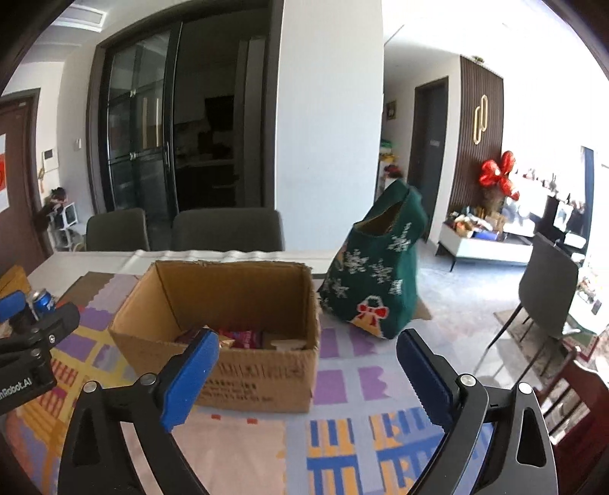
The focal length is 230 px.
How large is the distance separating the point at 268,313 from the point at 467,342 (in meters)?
1.52

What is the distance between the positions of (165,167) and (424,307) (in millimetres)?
1647

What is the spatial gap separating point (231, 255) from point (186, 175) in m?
3.14

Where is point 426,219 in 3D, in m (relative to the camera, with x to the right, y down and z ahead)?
(0.190, -0.069, 0.339)

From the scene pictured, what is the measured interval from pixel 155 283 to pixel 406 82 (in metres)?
3.99

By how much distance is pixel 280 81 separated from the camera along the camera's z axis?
99.6 centimetres

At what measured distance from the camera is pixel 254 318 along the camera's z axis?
1.167 feet

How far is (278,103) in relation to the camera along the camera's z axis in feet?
3.49

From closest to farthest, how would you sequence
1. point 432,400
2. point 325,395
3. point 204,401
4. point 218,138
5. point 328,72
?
point 432,400, point 204,401, point 325,395, point 328,72, point 218,138

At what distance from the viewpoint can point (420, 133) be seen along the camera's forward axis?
2.68 metres

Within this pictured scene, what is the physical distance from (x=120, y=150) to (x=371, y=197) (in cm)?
187.5

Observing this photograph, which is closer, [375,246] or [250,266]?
[250,266]

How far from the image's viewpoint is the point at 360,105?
3.549 ft

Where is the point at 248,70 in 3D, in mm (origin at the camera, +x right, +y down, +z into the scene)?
(-379, -1223, 1091)

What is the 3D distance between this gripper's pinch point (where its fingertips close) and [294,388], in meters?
0.13

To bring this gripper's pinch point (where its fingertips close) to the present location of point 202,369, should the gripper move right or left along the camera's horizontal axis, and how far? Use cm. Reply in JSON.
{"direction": "left", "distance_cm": 4.8}

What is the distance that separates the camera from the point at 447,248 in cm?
211.6

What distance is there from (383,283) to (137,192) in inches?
72.63

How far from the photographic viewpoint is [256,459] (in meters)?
0.20

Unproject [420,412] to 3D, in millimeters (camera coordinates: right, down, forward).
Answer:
(161, 215, 257)

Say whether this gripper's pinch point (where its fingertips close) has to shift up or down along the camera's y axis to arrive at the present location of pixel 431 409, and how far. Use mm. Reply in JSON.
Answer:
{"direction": "down", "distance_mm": 20}

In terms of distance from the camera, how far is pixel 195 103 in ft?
8.61

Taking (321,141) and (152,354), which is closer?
(152,354)

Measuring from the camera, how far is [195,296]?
328 millimetres

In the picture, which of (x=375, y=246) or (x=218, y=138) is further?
(x=218, y=138)

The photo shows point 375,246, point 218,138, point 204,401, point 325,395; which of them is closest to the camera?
point 204,401

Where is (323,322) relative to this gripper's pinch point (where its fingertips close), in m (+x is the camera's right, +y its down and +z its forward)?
(0.028, 0.076, 0.298)
